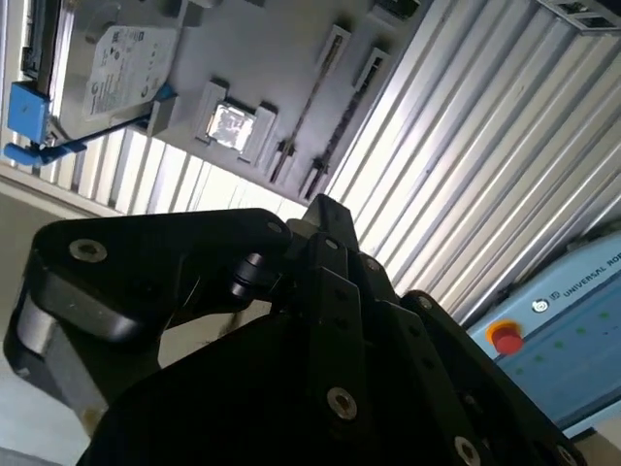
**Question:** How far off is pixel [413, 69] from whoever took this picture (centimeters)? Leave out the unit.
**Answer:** 32.9

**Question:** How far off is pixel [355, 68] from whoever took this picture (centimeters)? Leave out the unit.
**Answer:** 32.3

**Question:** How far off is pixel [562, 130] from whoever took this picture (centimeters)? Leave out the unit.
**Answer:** 34.6

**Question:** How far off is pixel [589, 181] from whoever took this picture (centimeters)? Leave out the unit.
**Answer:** 36.6

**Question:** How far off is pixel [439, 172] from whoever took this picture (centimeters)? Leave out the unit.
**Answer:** 37.1

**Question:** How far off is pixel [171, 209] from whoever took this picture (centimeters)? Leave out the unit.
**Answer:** 40.4

